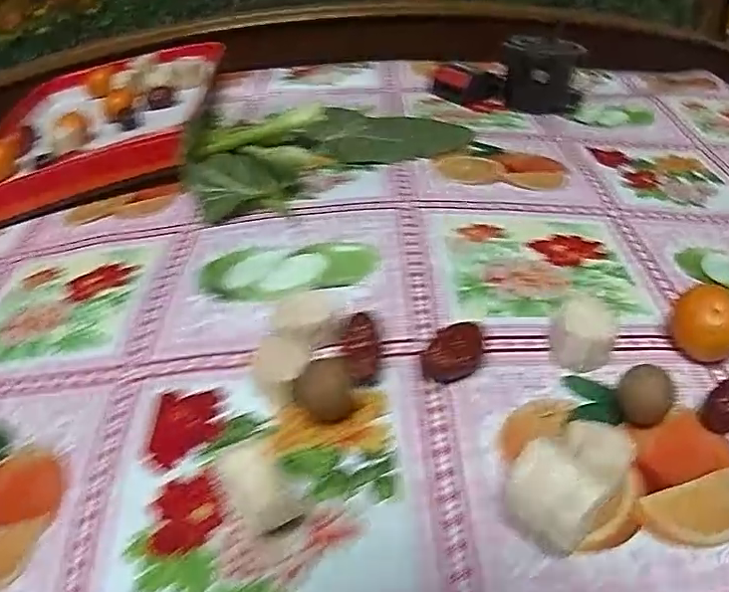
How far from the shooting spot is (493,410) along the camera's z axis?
0.682 feet

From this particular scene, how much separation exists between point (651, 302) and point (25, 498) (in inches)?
10.69

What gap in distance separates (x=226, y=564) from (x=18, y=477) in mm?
97

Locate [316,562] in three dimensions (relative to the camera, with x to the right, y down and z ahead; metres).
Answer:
(-0.015, 0.074, 0.162)

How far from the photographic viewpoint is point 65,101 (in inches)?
22.85

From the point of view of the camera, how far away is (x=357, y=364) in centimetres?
21.8

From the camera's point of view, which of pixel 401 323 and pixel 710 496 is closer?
pixel 710 496

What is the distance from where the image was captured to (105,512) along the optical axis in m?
0.18

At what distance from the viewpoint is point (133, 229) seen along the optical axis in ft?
1.13

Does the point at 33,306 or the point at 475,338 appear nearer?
the point at 475,338

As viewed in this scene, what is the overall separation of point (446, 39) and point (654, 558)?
1163 mm

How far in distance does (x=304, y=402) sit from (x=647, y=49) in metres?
1.28

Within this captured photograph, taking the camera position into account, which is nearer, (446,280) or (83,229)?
(446,280)

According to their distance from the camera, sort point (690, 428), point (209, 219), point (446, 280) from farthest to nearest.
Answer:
point (209, 219), point (446, 280), point (690, 428)

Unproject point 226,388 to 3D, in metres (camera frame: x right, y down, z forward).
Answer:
(-0.052, 0.033, 0.225)

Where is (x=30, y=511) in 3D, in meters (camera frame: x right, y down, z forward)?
(-0.120, 0.066, 0.183)

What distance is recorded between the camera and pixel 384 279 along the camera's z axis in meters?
0.28

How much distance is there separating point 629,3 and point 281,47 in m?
0.74

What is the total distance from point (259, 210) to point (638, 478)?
245 millimetres

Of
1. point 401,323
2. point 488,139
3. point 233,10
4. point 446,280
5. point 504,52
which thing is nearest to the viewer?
point 401,323

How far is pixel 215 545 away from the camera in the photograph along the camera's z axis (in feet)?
0.55

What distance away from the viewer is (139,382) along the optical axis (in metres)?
0.23

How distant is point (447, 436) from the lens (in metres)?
0.20
